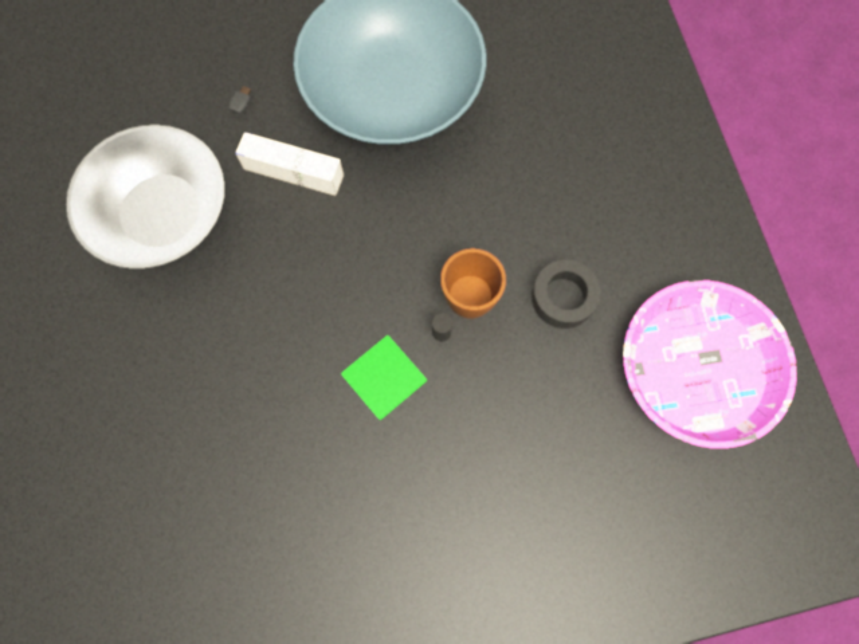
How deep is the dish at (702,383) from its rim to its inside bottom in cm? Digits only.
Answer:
2
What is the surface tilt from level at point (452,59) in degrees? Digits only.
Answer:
38
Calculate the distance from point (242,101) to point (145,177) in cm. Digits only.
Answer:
10
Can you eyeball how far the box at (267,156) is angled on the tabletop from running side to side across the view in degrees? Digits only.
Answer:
17
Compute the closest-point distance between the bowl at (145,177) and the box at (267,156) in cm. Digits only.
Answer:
2
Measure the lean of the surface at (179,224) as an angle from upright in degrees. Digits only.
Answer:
90
